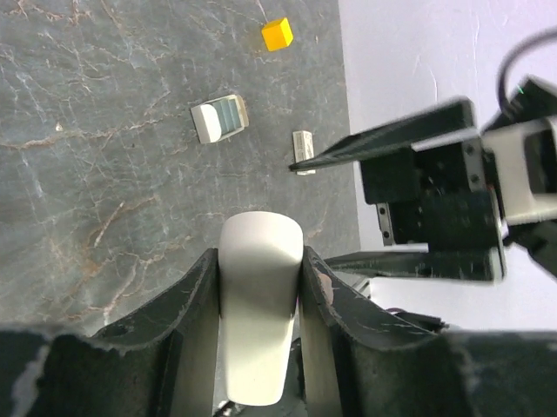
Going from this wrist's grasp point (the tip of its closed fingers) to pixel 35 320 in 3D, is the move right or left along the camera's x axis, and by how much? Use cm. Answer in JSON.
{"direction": "left", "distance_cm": 10.8}

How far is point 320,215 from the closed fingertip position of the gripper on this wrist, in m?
0.417

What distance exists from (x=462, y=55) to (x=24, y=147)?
2.467 ft

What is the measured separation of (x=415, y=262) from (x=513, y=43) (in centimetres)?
62.1

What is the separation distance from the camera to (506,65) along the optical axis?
2.238 ft

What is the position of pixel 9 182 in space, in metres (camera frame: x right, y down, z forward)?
(-0.125, -0.012, 0.168)

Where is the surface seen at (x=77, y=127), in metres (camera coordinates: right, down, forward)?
(-0.111, -0.045, 0.203)

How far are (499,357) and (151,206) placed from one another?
24.0 cm

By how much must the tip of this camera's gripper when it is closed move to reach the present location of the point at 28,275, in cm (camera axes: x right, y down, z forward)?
(-11.1, 1.3, 2.3)

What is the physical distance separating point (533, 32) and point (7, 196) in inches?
31.89

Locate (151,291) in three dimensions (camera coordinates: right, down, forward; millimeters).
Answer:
(-83, 55, 244)

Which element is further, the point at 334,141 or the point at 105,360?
the point at 334,141

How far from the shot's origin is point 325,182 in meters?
0.589

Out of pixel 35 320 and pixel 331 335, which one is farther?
pixel 35 320

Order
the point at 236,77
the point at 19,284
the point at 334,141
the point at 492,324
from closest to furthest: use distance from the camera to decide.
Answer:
the point at 19,284 → the point at 236,77 → the point at 334,141 → the point at 492,324

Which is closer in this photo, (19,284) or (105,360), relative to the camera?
(105,360)

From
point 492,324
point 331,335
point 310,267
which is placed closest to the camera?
point 331,335

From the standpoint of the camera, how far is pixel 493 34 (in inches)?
27.08

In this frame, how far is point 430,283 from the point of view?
29.77 inches

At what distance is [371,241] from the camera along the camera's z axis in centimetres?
79.0

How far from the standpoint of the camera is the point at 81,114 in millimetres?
205

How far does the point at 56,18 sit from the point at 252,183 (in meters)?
0.220

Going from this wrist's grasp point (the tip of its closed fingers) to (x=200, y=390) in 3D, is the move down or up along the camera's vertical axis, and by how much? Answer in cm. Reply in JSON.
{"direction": "down", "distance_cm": 2.8}

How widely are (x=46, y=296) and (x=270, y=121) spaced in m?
0.305

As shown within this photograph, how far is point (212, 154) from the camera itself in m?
0.318

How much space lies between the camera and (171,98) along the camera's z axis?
27.5cm

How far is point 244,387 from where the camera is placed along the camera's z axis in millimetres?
169
